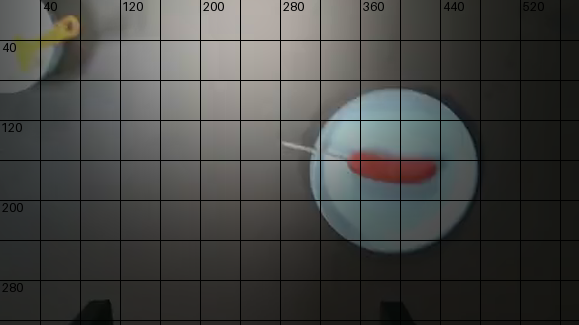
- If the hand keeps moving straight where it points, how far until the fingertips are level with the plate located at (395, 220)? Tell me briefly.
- That'd be 0.364 m.
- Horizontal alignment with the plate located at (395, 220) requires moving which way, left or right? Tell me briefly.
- right
